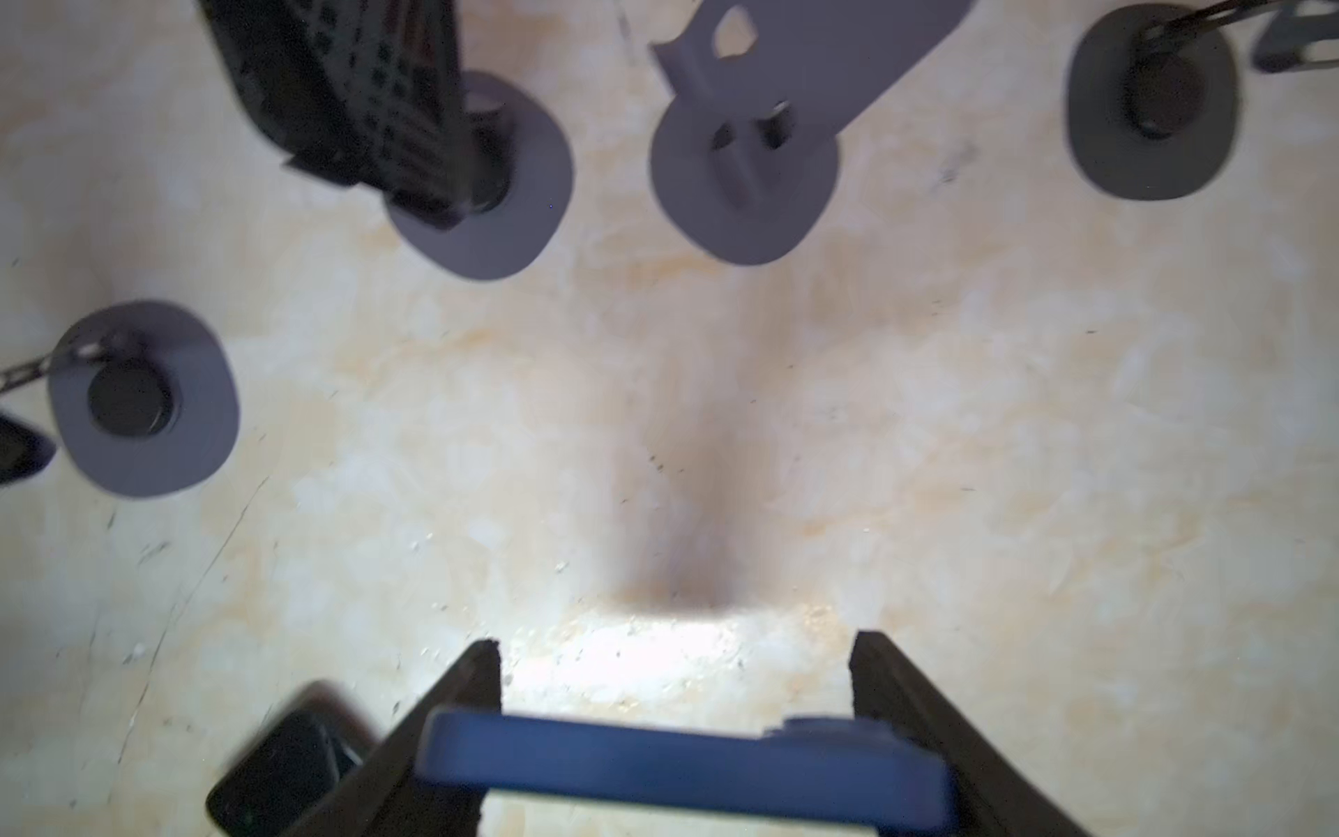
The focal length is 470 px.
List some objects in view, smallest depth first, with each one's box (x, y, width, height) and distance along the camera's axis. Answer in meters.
- gray plastic stand: [650, 0, 321, 265]; 0.155 m
- gray plastic stand: [386, 71, 188, 209]; 0.213 m
- gray plastic stand: [48, 301, 192, 197]; 0.214 m
- gray plastic stand: [1066, 3, 173, 198]; 0.216 m

